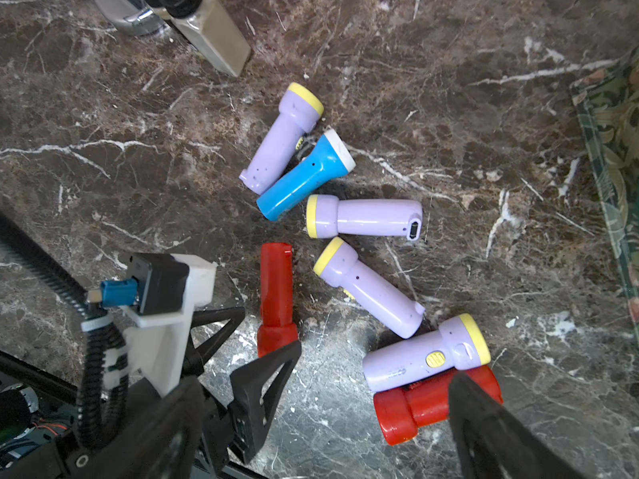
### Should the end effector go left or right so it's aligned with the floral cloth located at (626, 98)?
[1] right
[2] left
[1] right

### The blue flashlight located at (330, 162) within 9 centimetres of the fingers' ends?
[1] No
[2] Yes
[1] No

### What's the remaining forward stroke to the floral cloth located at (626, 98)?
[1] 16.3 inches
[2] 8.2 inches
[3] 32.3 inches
[2] 8.2 inches

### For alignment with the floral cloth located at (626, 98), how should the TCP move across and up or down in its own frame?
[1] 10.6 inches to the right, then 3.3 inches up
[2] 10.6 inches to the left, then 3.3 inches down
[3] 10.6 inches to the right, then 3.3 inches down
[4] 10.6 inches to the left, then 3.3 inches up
[1] 10.6 inches to the right, then 3.3 inches up

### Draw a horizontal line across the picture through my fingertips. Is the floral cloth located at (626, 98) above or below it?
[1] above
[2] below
[1] above

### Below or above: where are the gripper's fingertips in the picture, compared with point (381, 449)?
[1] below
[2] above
[2] above

